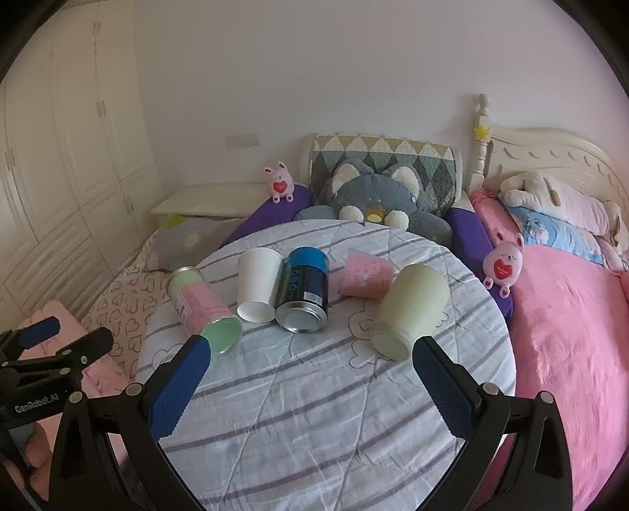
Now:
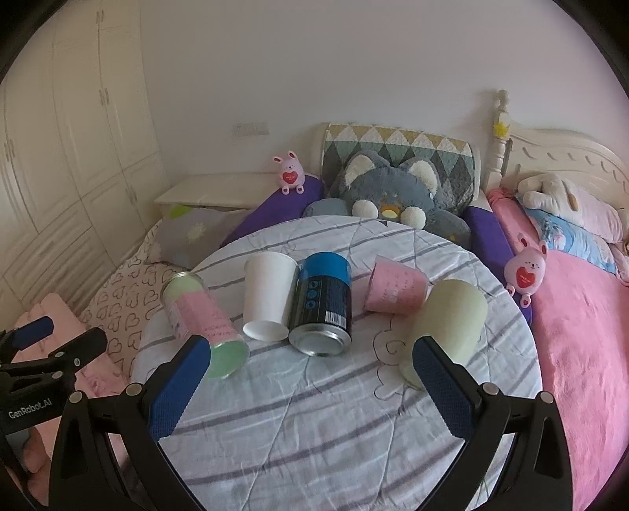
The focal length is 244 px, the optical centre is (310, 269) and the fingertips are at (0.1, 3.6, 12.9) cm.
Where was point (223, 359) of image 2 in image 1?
[220, 335]
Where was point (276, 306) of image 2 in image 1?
[264, 290]
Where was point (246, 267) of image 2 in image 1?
[239, 261]
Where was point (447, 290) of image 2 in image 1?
[408, 273]
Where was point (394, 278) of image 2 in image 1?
[364, 266]
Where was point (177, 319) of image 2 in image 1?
[182, 303]
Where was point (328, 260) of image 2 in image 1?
[308, 253]
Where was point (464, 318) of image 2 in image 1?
[424, 297]
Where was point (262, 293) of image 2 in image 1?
[253, 280]
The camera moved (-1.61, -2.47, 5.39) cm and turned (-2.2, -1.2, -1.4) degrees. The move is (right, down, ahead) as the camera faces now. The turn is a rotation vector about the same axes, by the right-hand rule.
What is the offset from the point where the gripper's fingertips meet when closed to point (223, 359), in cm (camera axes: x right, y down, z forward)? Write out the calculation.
In image 1: (220, 335)
Lens distortion: too large to triangulate
Depth by eye ≈ 21.8 cm
Right of the camera ≈ -8.7 cm
Down from the camera ≈ 8.9 cm
Offset = (right, down, depth) - fingertips = (-8.7, 8.9, 21.8) - (0.1, 3.6, 12.9) = (-8.8, 5.3, 8.9) cm
Between the fingers? no
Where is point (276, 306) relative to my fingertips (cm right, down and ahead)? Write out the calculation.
In image 1: (264, 290)
Lens distortion: small
Corrected for the turn = (264, 290) rotated by (2.2, 1.2, 1.4) degrees = (269, 279)
Disparity in y = 279 - 306 = -27 px
Pixels from centre = 279 - 269 = 10 px
Depth = (focal length × move down - pixels from centre × move ahead) / disparity = (244 × (-2.47) - 10 × 5.39) / (-27) = (-602.68 - 53.9) / (-27) = -656.58 / (-27) = 24.3 cm
Right of the camera = (x - centre x) × depth / focal length = (276 - 310) × 24.3 / 244 = -3.4 cm
Down from the camera = (y - centre y) × depth / focal length = (306 - 269) × 24.3 / 244 = 3.7 cm
Offset = (right, down, depth) - fingertips = (-3.4, 3.7, 24.3) - (0.1, 3.6, 12.9) = (-3.5, 0.1, 11.4) cm
Between the fingers? no
